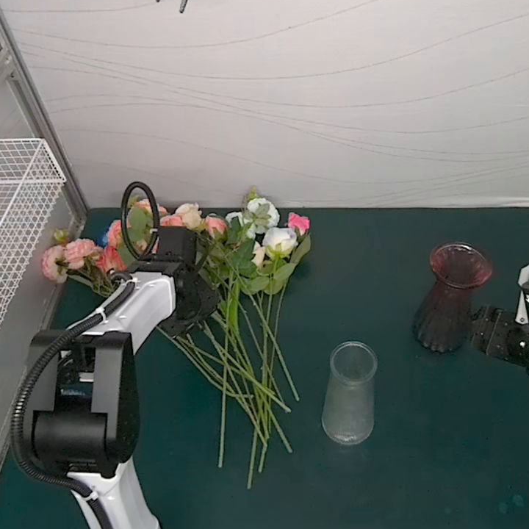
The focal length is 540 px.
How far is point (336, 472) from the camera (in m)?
0.885
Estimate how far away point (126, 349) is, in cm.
51.1
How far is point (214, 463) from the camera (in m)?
0.865
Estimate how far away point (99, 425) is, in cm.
50.2
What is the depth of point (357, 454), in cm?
88.8
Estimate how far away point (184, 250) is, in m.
0.807
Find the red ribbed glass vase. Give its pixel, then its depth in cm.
(444, 328), 95.0 cm
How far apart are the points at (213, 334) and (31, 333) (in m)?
0.469
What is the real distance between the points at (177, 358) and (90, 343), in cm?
47.1
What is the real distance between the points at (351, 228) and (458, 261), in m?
0.335
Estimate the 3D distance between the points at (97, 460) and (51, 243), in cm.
75.7
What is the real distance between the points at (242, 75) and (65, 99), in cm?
36.0
